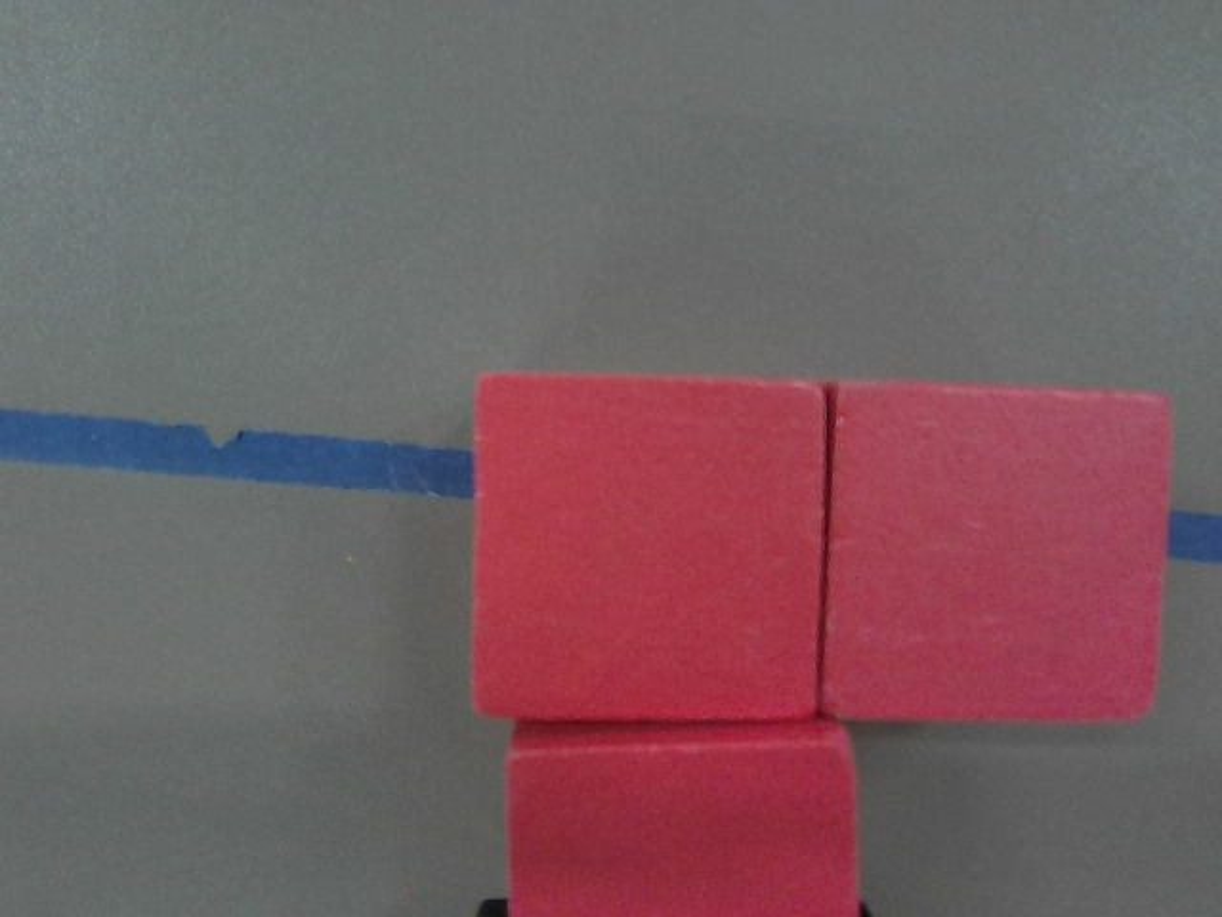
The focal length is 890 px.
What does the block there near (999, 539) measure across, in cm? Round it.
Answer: 5 centimetres
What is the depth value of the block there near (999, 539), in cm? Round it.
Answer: 13 centimetres
